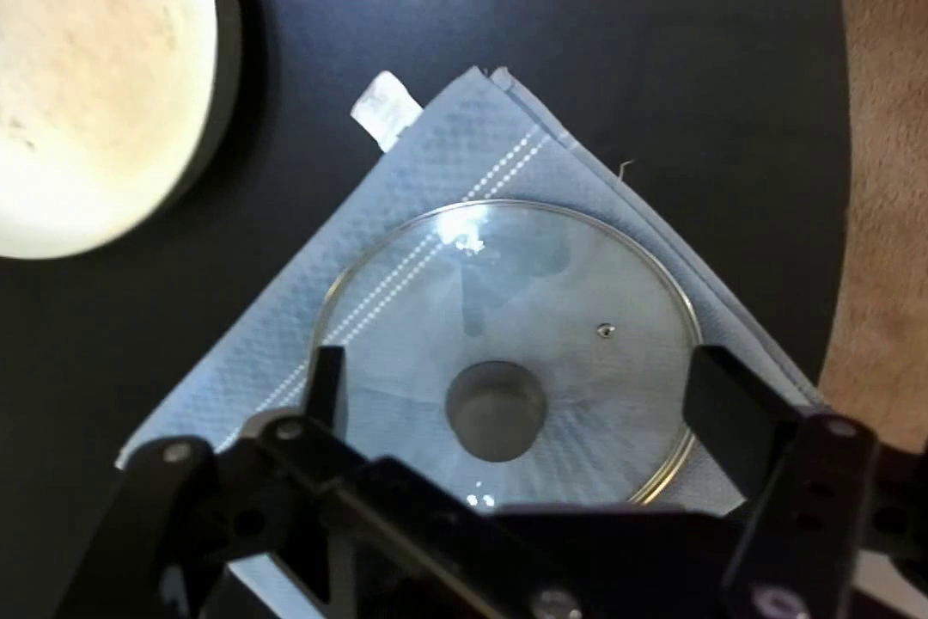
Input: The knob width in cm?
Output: 6.8
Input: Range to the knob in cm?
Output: 40.4
